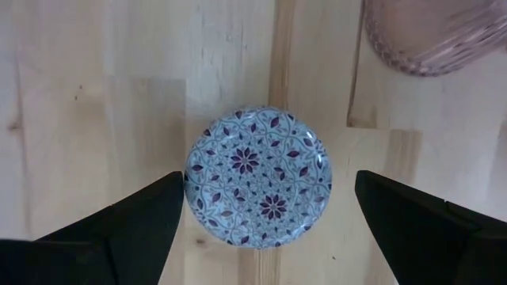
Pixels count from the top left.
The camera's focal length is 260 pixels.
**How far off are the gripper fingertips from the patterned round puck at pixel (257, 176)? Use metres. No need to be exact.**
0.01

